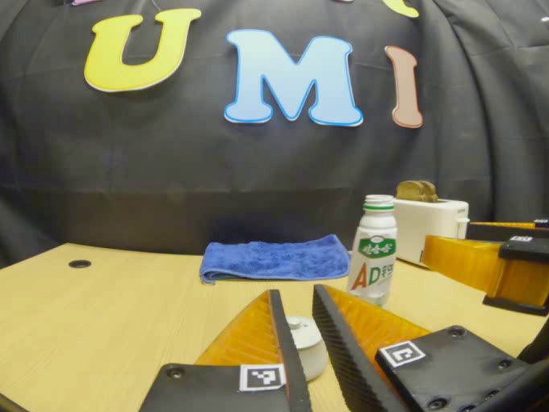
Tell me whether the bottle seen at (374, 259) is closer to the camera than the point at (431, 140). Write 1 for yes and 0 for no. 1
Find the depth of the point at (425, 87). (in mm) 704
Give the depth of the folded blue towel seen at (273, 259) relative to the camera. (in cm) 58.1
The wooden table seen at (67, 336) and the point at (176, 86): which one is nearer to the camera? wooden table seen at (67, 336)
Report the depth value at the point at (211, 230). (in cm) 65.5
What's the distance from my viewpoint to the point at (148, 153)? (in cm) 58.0
